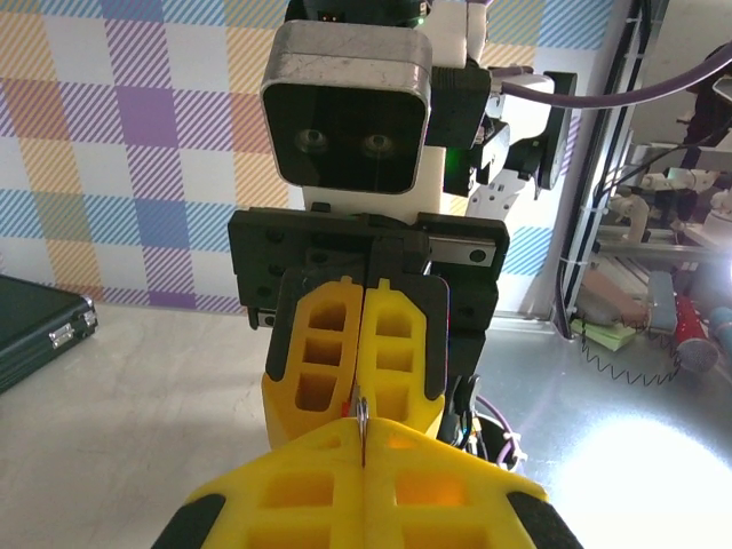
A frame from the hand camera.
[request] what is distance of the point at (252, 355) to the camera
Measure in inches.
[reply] 25.7
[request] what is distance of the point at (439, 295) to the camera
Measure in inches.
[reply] 5.5
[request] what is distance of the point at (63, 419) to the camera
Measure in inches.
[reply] 20.5
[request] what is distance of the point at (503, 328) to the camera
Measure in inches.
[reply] 29.9
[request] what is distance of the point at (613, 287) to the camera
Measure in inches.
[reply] 33.4
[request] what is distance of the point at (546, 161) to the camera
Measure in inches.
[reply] 18.4
